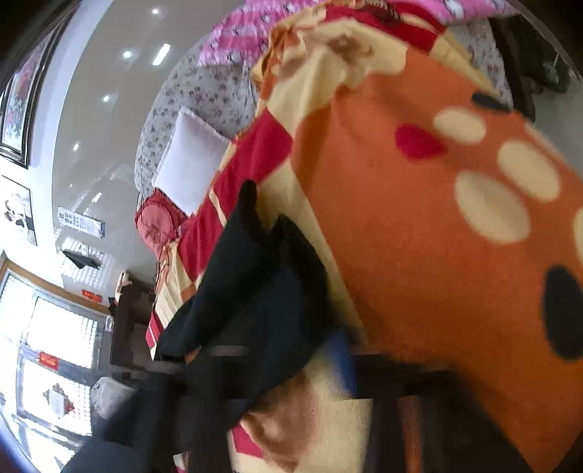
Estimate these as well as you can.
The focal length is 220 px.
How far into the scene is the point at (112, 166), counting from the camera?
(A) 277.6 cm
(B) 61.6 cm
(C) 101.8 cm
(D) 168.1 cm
(C)
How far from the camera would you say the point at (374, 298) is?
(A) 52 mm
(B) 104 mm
(B)
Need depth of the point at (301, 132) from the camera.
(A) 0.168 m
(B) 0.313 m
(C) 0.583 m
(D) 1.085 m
(A)
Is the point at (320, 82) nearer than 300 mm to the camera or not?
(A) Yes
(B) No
(A)
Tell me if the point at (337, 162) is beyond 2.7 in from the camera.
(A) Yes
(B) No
(A)
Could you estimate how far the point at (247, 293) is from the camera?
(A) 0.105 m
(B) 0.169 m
(B)
